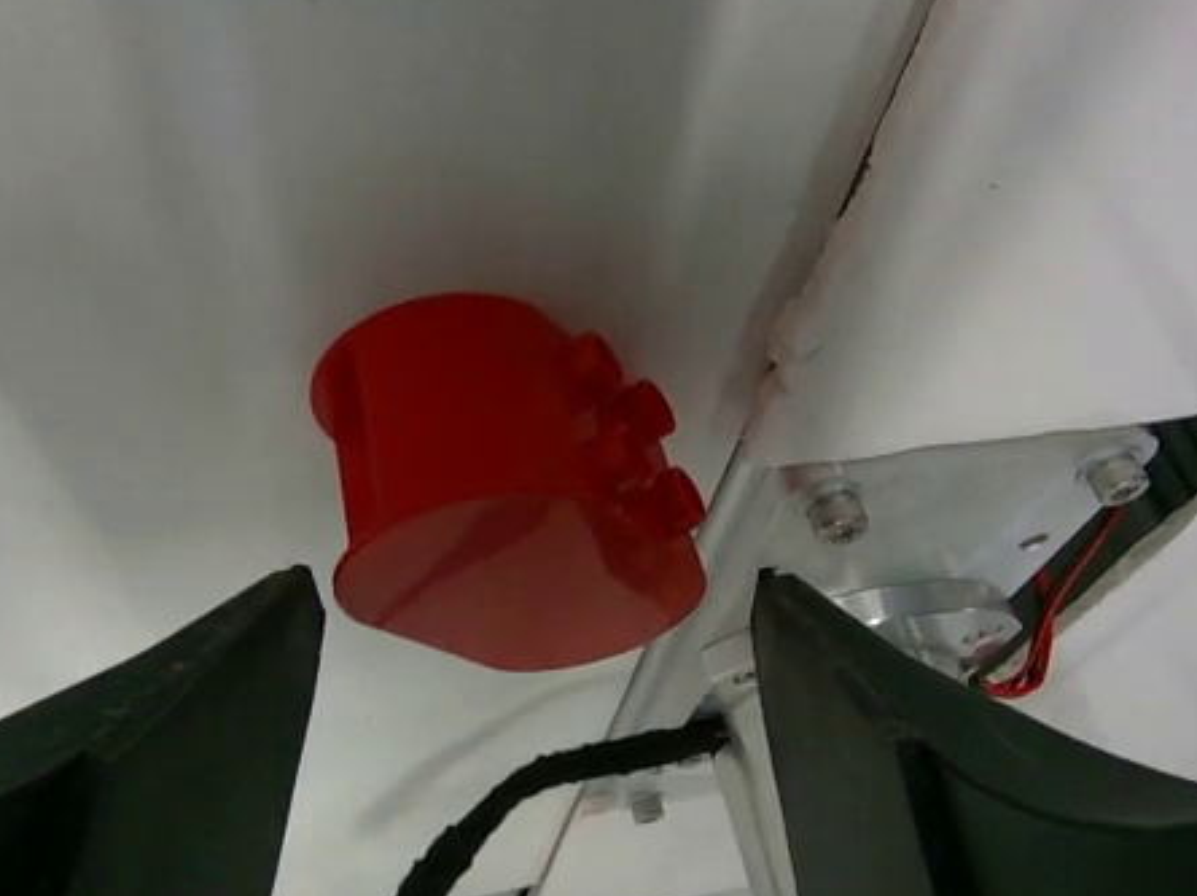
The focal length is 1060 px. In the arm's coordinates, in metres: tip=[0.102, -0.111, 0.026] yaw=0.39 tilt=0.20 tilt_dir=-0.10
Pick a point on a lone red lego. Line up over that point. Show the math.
Lone red lego: at (490, 472)
Where the gripper would land: (533, 590)
Error right in the image ~ -0.003 m
Error up in the image ~ 0.032 m
Image right, in the arm's axes = (cos(yaw), sin(yaw)) = (cos(0.39), sin(0.39)) = (0.925, 0.380)
Image up, in the arm's axes = (-sin(yaw), cos(yaw)) = (-0.380, 0.925)
Move = error right * image right + error up * image up = -0.003 * (0.925, 0.380) + 0.032 * (-0.380, 0.925) = (-0.015, 0.028) m
Target = tip + move = (0.102, -0.111) + (-0.015, 0.028) = (0.087, -0.083) m
Length of the move = sqrt((-0.015)**2 + 0.028**2) = 0.032 m
Lined up to begin with (within 0.02 m)? 0.032 >= 0.02, so no
